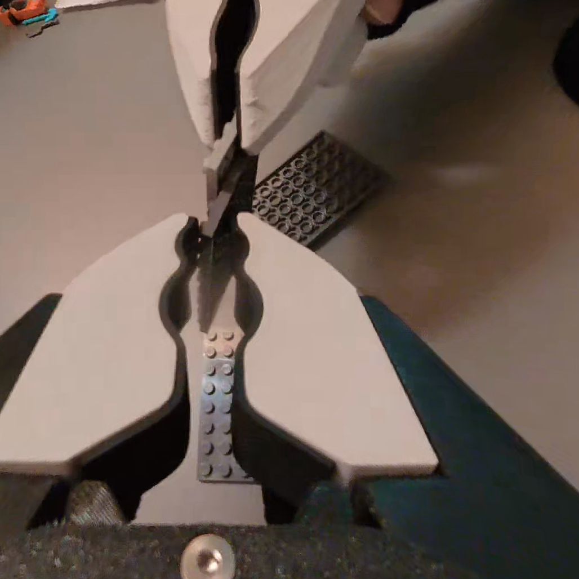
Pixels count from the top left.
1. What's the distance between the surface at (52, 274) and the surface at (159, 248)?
Around 173 millimetres
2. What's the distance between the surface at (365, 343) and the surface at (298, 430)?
Around 24 millimetres
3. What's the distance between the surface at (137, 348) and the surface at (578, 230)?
Around 203 millimetres
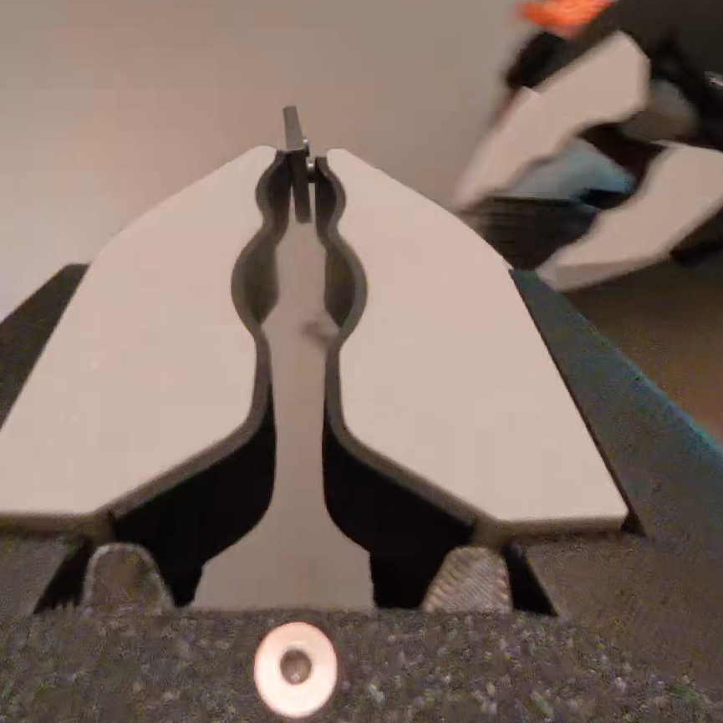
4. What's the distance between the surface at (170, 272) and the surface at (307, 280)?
Around 203 millimetres
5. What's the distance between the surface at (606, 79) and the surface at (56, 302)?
Around 233 millimetres
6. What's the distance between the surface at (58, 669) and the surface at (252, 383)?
Around 33 millimetres
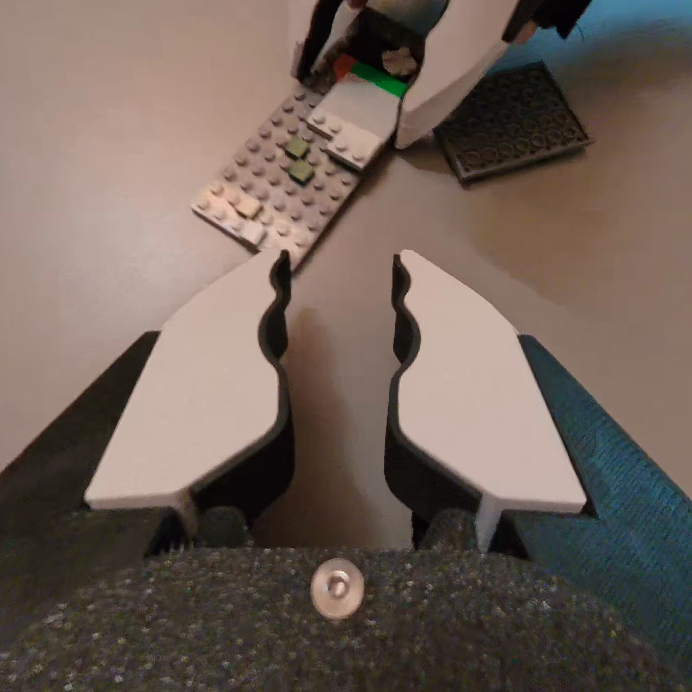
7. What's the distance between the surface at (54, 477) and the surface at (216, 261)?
Around 110 millimetres
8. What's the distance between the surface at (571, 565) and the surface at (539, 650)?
Around 14 millimetres
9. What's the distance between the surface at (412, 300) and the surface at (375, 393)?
Around 62 millimetres
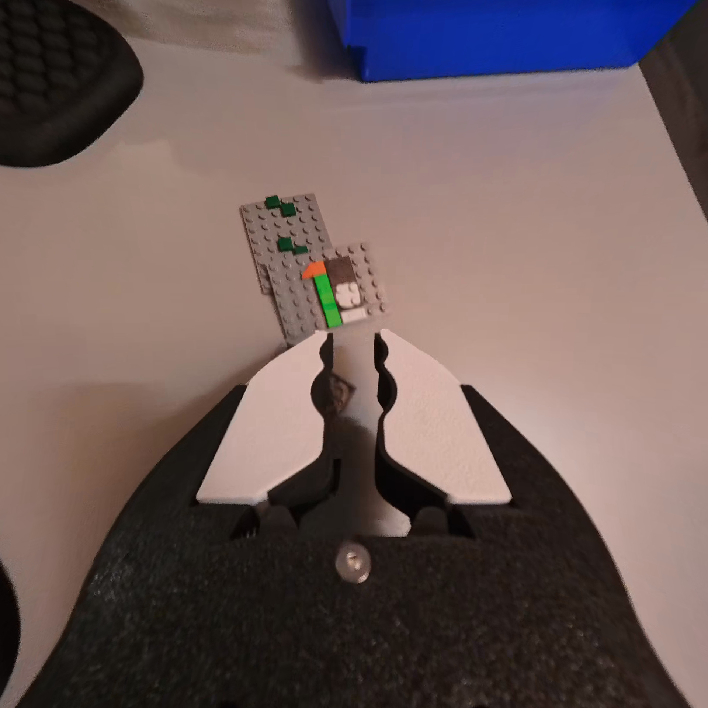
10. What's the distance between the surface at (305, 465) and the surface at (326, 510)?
Around 96 millimetres
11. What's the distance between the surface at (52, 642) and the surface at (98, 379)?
Around 112 millimetres
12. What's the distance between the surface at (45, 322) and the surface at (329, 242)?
Around 162 millimetres
